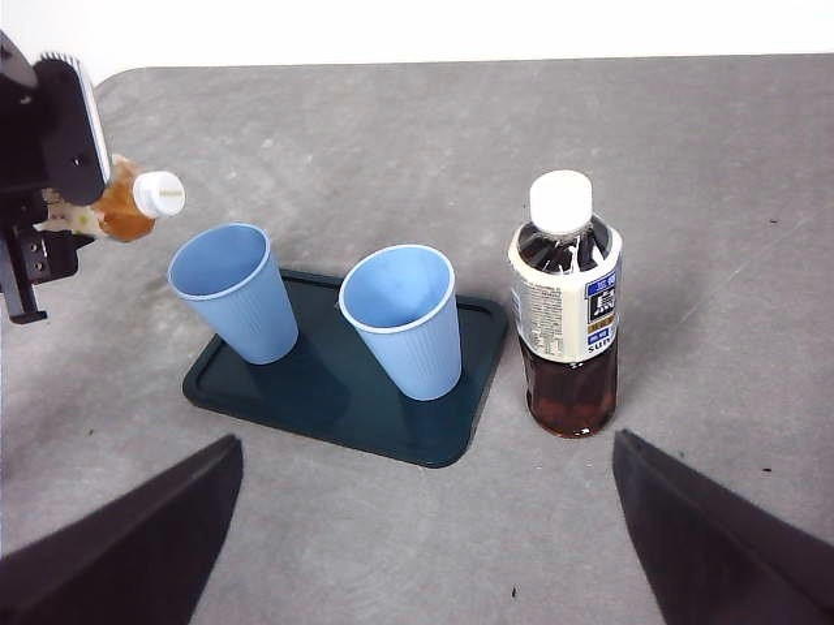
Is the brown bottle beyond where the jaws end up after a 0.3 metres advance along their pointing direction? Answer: nope
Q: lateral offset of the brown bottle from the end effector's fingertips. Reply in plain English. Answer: Compared with the fingertips, the brown bottle sits off to the side by 0.074 metres to the right.
